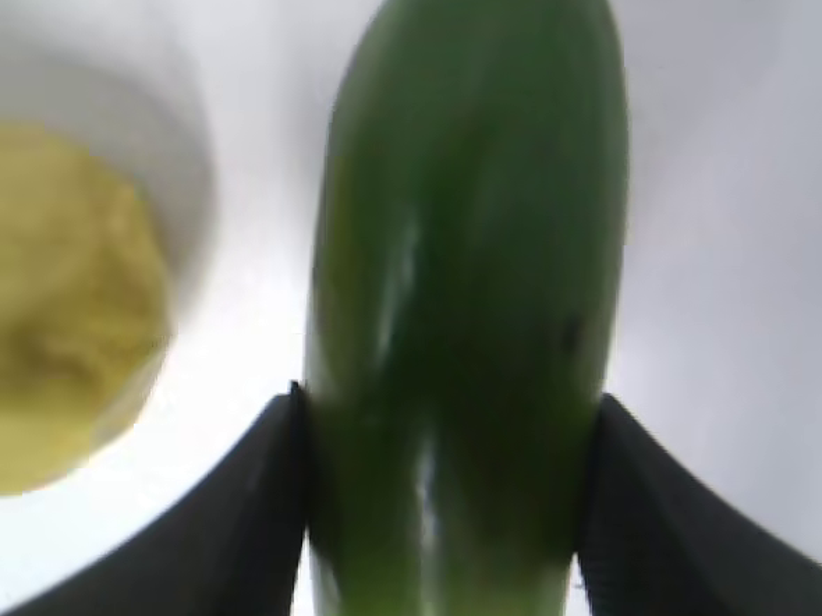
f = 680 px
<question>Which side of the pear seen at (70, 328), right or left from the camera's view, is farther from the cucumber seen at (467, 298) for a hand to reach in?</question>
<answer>left</answer>
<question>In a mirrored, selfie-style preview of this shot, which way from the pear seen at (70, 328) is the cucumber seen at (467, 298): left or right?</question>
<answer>left</answer>
